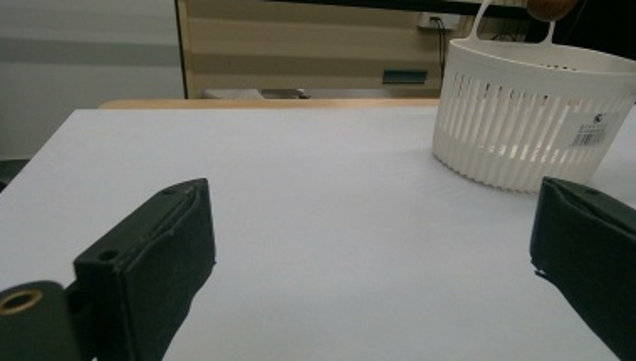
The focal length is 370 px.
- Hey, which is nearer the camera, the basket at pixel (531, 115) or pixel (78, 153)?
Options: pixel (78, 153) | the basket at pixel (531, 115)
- the basket at pixel (531, 115)
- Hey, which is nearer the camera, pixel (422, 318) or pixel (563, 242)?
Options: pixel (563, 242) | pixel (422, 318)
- pixel (563, 242)
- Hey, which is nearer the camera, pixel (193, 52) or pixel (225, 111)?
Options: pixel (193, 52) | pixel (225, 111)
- pixel (225, 111)
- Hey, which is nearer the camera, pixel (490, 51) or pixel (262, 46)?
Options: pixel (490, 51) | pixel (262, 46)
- pixel (490, 51)
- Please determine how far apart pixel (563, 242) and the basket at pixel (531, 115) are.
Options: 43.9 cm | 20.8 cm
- 20.8 cm
